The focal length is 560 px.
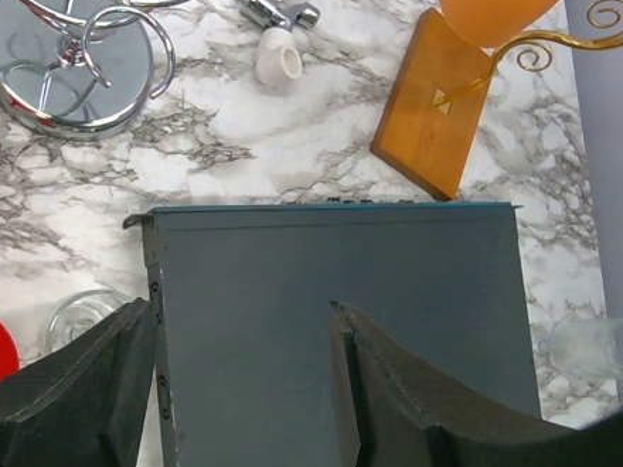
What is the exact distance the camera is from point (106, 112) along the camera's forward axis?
47.2 cm

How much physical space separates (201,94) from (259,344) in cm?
24.9

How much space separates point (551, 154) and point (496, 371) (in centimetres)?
35.0

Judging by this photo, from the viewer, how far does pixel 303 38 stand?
2.025 ft

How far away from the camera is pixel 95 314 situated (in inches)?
17.86

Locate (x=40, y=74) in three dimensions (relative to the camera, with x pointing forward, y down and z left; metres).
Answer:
(0.449, -0.134, 0.227)

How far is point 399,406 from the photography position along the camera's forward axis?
0.262 ft

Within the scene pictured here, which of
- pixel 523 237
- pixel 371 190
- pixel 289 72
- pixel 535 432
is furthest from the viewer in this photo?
pixel 523 237

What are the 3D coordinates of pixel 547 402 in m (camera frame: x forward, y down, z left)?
(0.742, 0.221, -0.306)

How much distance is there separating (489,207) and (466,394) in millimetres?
610

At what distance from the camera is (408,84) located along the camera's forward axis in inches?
26.12

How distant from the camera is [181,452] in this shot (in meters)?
0.439

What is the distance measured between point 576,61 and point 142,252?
2.470ft

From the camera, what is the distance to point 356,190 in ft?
2.050

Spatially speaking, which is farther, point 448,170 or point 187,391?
point 448,170

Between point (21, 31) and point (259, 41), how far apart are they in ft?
0.739

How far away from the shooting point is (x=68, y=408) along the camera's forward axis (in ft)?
0.274

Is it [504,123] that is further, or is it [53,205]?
[504,123]

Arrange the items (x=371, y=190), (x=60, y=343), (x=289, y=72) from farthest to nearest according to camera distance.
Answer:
(x=371, y=190) → (x=289, y=72) → (x=60, y=343)

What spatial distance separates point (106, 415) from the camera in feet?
0.339

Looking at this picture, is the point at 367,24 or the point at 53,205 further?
the point at 367,24

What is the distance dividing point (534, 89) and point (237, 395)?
0.619 metres

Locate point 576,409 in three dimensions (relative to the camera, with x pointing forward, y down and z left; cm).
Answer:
(77.2, 23.9, -35.8)
